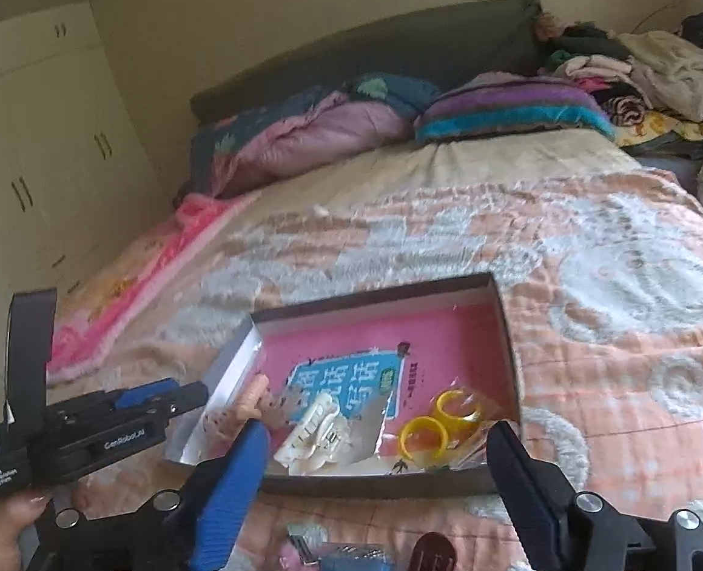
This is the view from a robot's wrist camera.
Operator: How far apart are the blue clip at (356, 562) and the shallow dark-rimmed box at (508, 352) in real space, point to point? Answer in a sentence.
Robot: They're about 19.9 cm apart.
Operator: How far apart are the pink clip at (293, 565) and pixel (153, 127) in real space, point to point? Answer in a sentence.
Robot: They're about 312.0 cm apart.
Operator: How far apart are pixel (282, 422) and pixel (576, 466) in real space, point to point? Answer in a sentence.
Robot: They're about 23.4 cm apart.
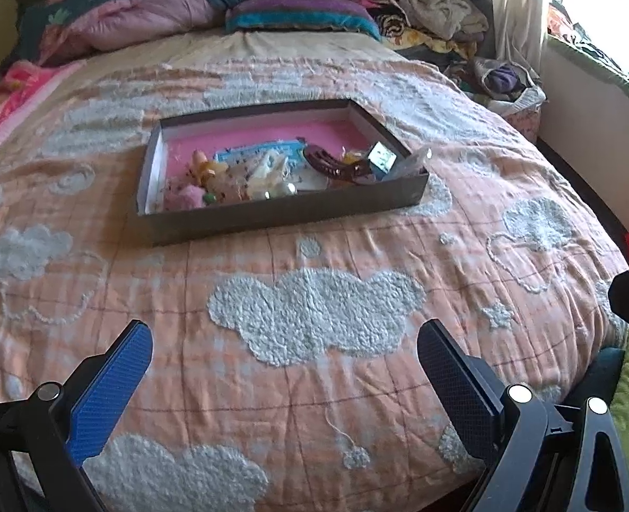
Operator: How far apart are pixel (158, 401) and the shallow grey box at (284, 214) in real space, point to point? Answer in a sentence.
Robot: They're about 20.1 cm apart.
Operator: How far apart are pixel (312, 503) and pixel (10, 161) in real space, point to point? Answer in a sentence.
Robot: They're about 68.5 cm apart.
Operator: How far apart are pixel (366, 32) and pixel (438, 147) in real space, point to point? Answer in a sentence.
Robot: They're about 99.8 cm apart.
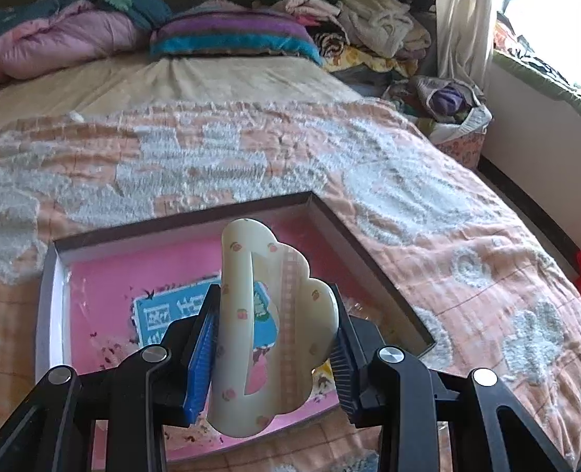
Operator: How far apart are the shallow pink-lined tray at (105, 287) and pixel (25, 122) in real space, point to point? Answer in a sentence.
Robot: They're about 51.8 cm apart.
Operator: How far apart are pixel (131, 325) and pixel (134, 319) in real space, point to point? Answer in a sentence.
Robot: They're about 0.6 cm apart.
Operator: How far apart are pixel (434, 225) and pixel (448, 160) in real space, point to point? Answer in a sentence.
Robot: They're about 25.1 cm apart.
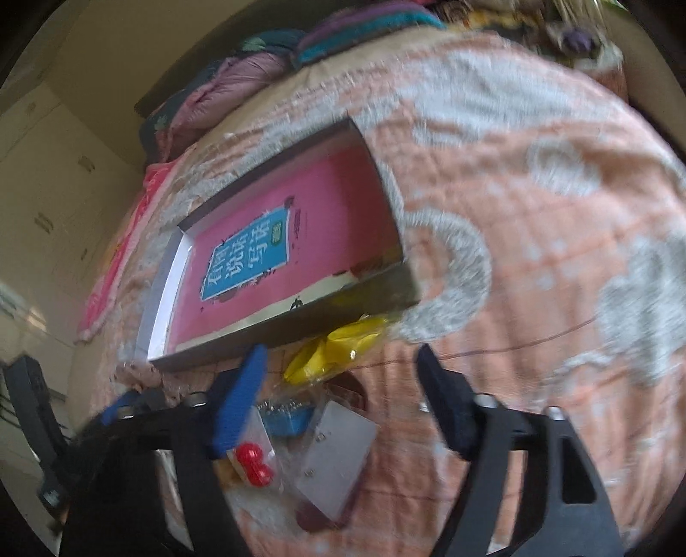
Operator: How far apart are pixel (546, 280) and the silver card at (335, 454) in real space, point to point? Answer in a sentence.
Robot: They're about 15.5 cm apart.
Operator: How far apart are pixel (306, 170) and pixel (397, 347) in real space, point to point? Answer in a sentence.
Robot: They're about 24.4 cm apart.
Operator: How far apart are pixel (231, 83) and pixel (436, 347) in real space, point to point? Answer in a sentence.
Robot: They're about 134.1 cm apart.
